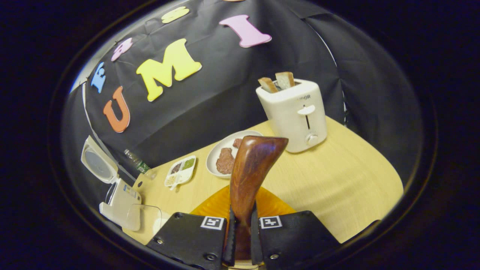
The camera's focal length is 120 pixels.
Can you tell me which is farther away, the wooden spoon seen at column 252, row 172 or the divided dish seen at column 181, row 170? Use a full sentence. In terms of distance to the camera, between the wooden spoon seen at column 252, row 172 and the divided dish seen at column 181, row 170 the larger belongs to the divided dish.
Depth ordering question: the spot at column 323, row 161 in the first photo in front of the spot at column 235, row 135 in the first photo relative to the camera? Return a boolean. True
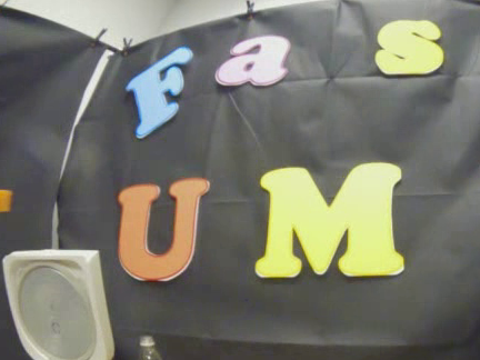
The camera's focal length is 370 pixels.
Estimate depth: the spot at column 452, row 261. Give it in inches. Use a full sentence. Measured from the camera, the spot at column 452, row 261 is 25.5 inches away.
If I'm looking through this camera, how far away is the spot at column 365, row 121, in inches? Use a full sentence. The spot at column 365, row 121 lies at roughly 34.8 inches from the camera.
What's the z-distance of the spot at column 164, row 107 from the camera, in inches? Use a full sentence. The camera depth at the spot at column 164, row 107 is 45.8 inches.
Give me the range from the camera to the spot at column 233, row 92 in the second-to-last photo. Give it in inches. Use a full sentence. From the look of it, the spot at column 233, row 92 in the second-to-last photo is 20.7 inches from the camera.
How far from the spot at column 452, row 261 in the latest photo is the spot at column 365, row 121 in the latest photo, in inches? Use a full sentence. The estimated distance from the spot at column 452, row 261 in the latest photo to the spot at column 365, row 121 in the latest photo is 18.1 inches.
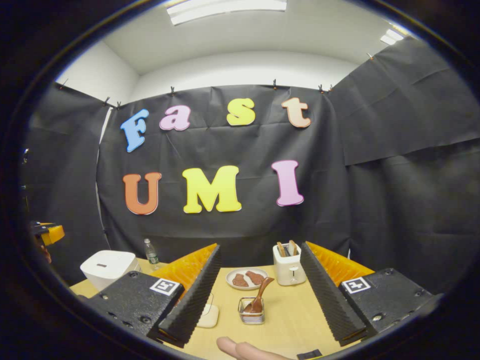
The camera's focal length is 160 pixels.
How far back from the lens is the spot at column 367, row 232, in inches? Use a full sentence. The camera is separated from the spot at column 367, row 232 by 27.7 inches.
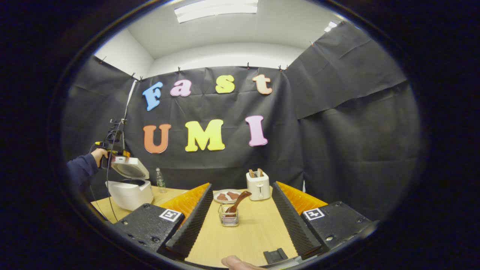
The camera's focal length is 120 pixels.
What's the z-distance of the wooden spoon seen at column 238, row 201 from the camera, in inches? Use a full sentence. Looking through the camera, the wooden spoon seen at column 238, row 201 is about 15.8 inches away.
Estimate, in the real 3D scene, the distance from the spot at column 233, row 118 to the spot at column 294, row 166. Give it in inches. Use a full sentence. In the real scene, the spot at column 233, row 118 and the spot at column 294, row 166 are separated by 30.6 inches, point to point.
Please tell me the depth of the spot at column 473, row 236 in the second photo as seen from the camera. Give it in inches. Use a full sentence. Relative to the camera, the spot at column 473, row 236 in the second photo sits at a depth of 25.4 inches.
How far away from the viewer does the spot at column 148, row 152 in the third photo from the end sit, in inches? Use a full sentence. From the lens, the spot at column 148, row 152 in the third photo from the end is about 44.0 inches away.
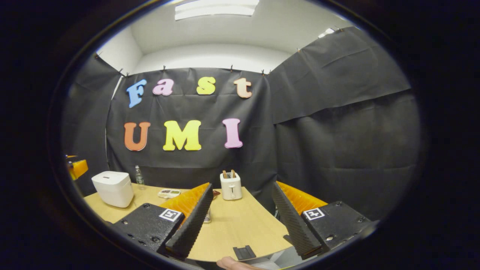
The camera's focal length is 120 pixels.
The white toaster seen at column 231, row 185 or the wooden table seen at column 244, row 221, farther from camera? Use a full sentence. When the white toaster seen at column 231, row 185 and the wooden table seen at column 244, row 221 are compared by camera distance, the farther is the white toaster.
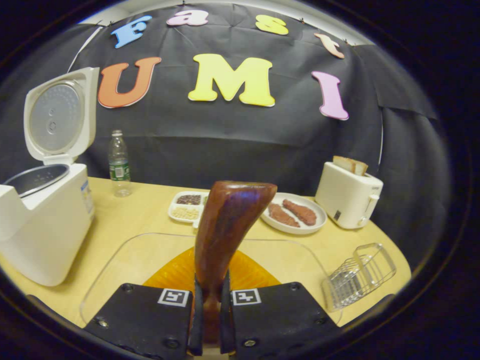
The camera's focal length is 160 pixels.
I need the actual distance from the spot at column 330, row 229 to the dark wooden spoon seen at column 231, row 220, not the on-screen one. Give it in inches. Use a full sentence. A string stretched from the spot at column 330, row 229 to the dark wooden spoon seen at column 231, row 220 would measure 16.9 inches.
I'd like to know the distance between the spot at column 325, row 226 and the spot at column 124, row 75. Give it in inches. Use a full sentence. In the real scene, the spot at column 325, row 226 and the spot at column 124, row 75 are separated by 39.2 inches, point to point.
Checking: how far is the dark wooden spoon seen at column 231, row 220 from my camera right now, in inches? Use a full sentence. From the lens, the dark wooden spoon seen at column 231, row 220 is about 2.5 inches away.
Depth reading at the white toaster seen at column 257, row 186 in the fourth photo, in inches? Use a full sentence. The camera is separated from the white toaster seen at column 257, row 186 in the fourth photo by 24.7 inches.
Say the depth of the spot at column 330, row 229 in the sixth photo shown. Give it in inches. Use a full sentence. Along the camera's viewing axis, the spot at column 330, row 229 in the sixth photo shown is 14.8 inches out.
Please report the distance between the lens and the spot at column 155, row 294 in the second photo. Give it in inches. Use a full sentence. The z-distance from the camera to the spot at column 155, row 294 in the second photo is 36.9 inches.
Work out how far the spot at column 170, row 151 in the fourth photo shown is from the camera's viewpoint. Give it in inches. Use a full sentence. Along the camera's viewing axis, the spot at column 170, row 151 in the fourth photo shown is 37.7 inches out.
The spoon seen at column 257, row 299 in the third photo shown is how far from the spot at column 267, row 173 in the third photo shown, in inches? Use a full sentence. From the spot at column 267, row 173 in the third photo shown to the spoon seen at column 257, row 299 in the third photo shown it is 30.4 inches.
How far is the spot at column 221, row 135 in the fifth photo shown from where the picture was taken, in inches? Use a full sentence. From the lens, the spot at column 221, row 135 in the fifth photo shown is about 42.7 inches away.
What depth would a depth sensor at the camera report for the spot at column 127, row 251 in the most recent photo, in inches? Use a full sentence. From the look of it, the spot at column 127, row 251 in the most recent photo is 8.1 inches from the camera.
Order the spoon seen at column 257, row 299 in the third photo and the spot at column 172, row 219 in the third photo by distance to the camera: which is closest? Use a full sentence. Depth-wise, of the spoon seen at column 257, row 299 in the third photo and the spot at column 172, row 219 in the third photo, the nearer is the spoon seen at column 257, row 299 in the third photo.
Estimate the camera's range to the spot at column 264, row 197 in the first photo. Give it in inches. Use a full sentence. From the look of it, the spot at column 264, row 197 in the first photo is 3.9 inches from the camera.
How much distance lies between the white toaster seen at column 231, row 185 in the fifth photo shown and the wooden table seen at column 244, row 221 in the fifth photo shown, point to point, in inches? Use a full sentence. The vector from the white toaster seen at column 231, row 185 in the fifth photo shown to the wooden table seen at column 244, row 221 in the fifth photo shown has a length of 10.8 inches.
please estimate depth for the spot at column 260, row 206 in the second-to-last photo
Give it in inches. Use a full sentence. From the look of it, the spot at column 260, row 206 in the second-to-last photo is 22.0 inches from the camera.
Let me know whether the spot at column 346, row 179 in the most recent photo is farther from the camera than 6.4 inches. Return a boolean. True
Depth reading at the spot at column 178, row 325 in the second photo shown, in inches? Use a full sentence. The spot at column 178, row 325 in the second photo shown appears at a camera distance of 34.7 inches.
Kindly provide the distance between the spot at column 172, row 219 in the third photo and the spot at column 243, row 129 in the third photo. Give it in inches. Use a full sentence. The distance separating the spot at column 172, row 219 in the third photo and the spot at column 243, row 129 in the third photo is roughly 31.4 inches.
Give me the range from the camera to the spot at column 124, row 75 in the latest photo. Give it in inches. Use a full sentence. Seen from the camera, the spot at column 124, row 75 in the latest photo lies at a depth of 16.7 inches.
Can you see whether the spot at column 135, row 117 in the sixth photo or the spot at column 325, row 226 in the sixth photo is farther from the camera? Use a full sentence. Of the spot at column 135, row 117 in the sixth photo and the spot at column 325, row 226 in the sixth photo, the one with the larger depth is the spot at column 135, row 117 in the sixth photo.
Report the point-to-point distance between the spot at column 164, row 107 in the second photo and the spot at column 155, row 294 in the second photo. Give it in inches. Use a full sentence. The vector from the spot at column 164, row 107 in the second photo to the spot at column 155, row 294 in the second photo has a length of 25.5 inches.
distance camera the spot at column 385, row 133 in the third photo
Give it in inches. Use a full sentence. The distance between the lens and the spot at column 385, row 133 in the third photo is 21.5 inches.
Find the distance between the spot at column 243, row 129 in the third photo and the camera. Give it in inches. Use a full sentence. The spot at column 243, row 129 in the third photo sits 39.9 inches from the camera.
